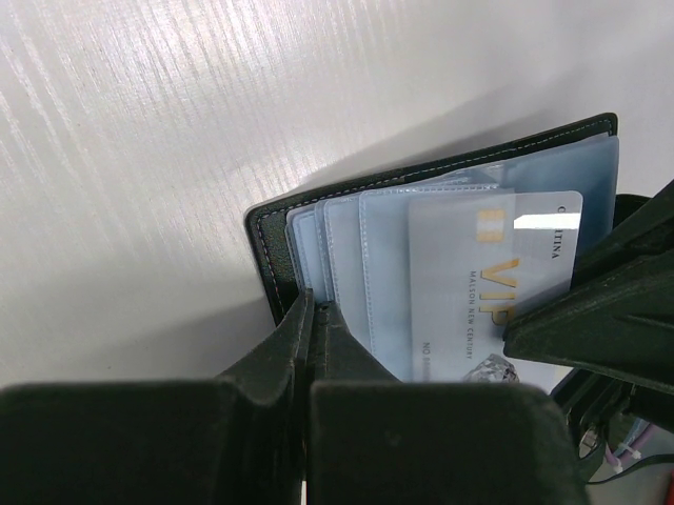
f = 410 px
Input: If the camera were rotated 180 degrees about its viewing axis, would the thin credit card at <492, 257> appear to the left of the gripper?
Output: Yes.
Input: If this photo were printed on thin paper, held up to a light and viewed from the back, on which side would the thin credit card at <492, 257> be: right or left?
Output: Left.
